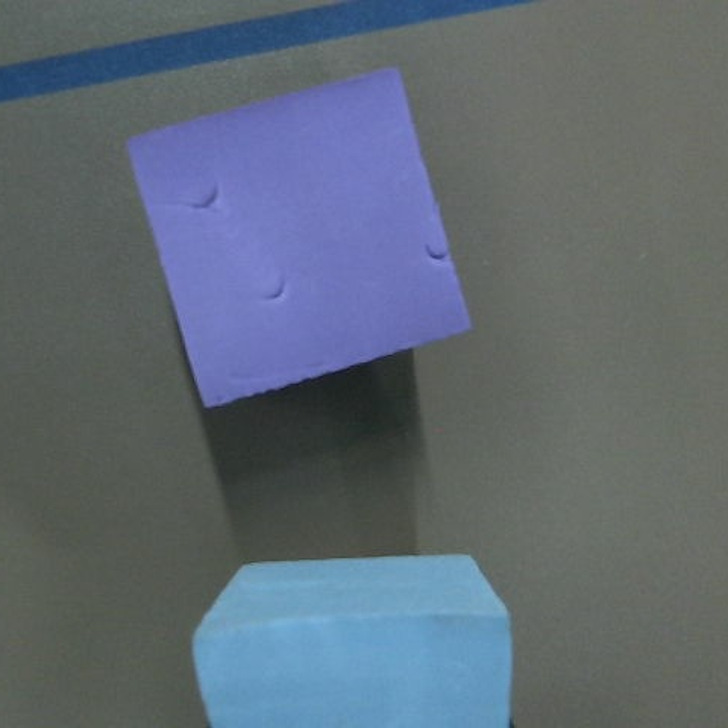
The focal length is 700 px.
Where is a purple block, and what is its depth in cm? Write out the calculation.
Pixel: (299, 235)
Endpoints: (260, 101), (338, 369)
Span in the image = sqrt((338 - 260)**2 + (369 - 101)**2) = 279 px
True span ~ 5.9 cm
Distance from the camera = focal length * true span / span in the image = 700 * 5.9 / 279 = 14.8 cm
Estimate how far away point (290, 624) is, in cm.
12.3
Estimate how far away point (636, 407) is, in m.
0.220
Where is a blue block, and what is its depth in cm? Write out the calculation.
Pixel: (354, 639)
Endpoints: (193, 641), (511, 641)
Span in the image = 511 - 193 = 318 px
True span ~ 5.6 cm
Distance from the camera = focal length * true span / span in the image = 700 * 5.6 / 318 = 12.3 cm
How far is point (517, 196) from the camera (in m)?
0.214
